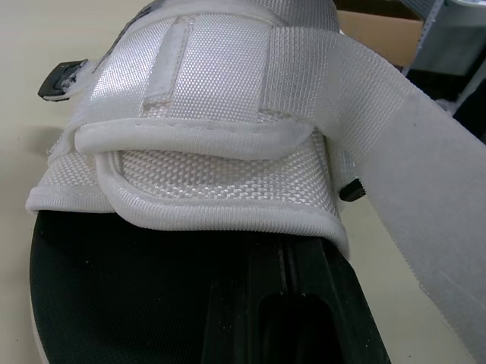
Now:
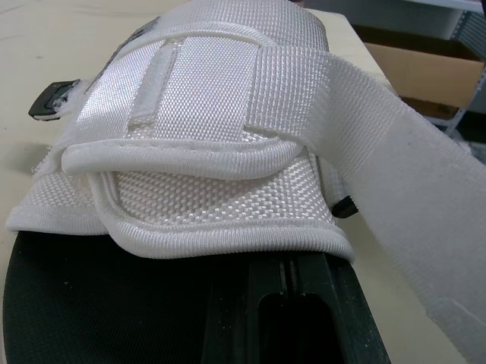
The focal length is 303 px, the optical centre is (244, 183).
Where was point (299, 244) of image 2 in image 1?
moved
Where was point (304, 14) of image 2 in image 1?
out of view
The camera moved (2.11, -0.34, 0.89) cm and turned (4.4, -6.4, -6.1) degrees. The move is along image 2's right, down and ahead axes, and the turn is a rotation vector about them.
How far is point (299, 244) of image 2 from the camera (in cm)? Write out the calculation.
Match in image 1: it moved, so can't triangulate
Depth ≈ 6.2 cm
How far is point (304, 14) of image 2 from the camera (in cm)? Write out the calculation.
Match in image 1: out of view, so can't triangulate
Depth ≈ 10.0 cm
